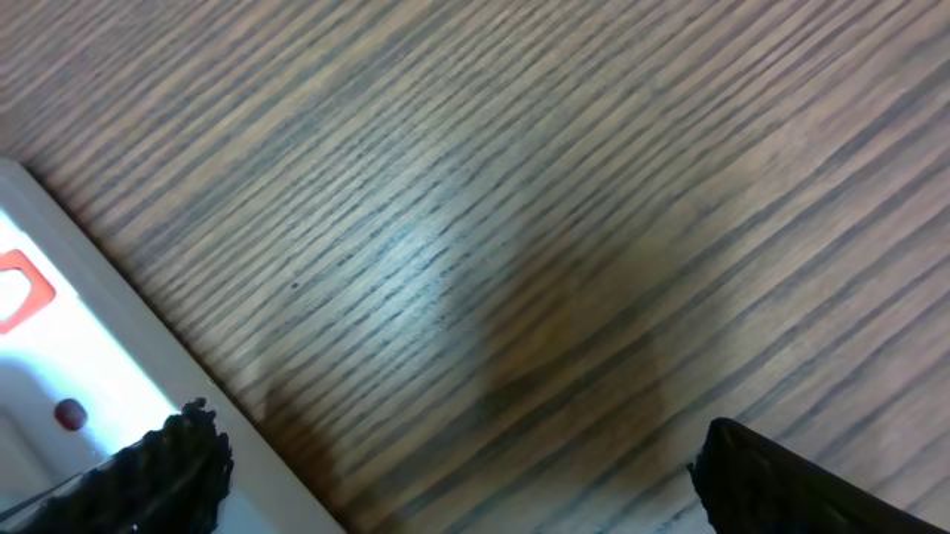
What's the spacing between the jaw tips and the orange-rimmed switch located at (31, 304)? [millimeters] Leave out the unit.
97
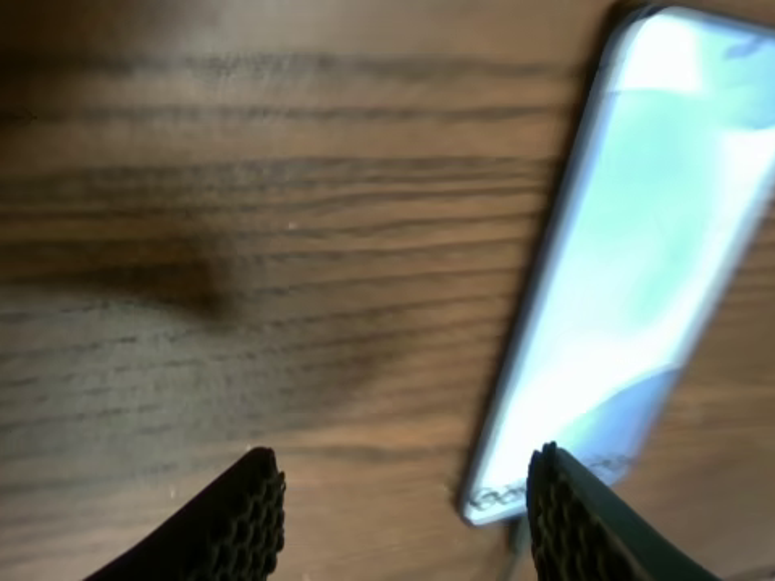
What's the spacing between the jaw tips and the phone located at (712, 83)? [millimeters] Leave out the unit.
111
